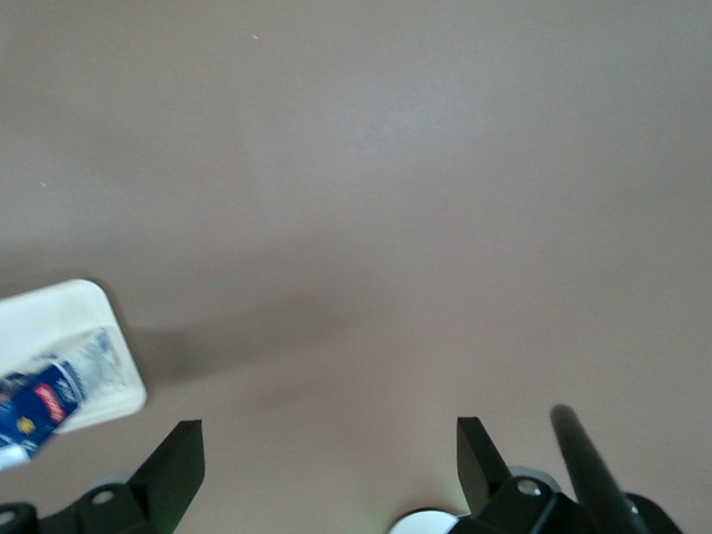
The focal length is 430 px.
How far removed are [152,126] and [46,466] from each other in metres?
0.574

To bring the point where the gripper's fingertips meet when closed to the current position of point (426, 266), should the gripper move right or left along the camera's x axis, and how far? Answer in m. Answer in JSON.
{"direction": "right", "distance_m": 0.112}

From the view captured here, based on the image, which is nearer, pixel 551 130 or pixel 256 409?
pixel 551 130

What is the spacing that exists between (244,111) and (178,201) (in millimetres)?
158

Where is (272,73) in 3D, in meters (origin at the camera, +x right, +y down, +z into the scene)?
(-0.117, -0.263, 0.579)

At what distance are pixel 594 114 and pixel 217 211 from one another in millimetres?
554

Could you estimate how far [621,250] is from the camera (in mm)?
650

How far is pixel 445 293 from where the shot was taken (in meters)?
0.654

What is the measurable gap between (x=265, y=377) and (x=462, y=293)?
1.089 feet

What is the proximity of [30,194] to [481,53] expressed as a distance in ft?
2.154

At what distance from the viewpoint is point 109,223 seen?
613mm

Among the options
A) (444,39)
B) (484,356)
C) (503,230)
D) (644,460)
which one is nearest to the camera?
(444,39)

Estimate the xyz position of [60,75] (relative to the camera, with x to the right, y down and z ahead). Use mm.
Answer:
(-398, -259, 569)

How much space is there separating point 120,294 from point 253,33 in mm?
415

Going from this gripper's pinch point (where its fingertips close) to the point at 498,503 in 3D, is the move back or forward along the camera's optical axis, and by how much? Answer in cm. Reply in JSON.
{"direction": "back", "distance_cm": 6.5}

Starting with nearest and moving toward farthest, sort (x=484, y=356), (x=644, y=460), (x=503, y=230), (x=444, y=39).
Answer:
(x=444, y=39)
(x=503, y=230)
(x=484, y=356)
(x=644, y=460)

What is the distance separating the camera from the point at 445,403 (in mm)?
694

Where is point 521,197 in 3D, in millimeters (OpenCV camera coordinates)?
(237, -104, 627)

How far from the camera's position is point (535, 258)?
2.124ft

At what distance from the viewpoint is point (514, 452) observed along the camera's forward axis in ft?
2.356

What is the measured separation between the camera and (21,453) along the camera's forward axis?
1.506 feet

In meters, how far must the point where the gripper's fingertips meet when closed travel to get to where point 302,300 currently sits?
0.490

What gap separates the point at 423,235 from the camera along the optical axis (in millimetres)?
634

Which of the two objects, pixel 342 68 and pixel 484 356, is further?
pixel 484 356

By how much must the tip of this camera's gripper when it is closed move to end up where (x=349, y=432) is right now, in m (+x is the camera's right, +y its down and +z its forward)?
(-0.003, 0.206, 0.535)

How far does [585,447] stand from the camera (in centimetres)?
13.3

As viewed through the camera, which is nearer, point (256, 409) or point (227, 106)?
point (227, 106)
